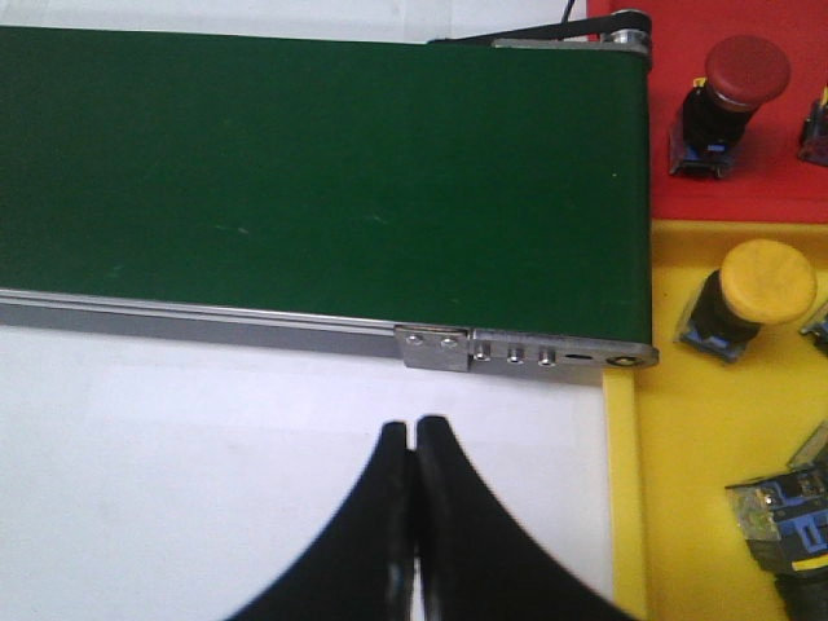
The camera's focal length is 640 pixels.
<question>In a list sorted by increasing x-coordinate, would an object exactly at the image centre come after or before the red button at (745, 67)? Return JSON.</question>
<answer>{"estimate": "before"}</answer>
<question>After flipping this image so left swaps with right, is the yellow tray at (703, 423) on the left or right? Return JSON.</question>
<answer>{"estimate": "left"}</answer>
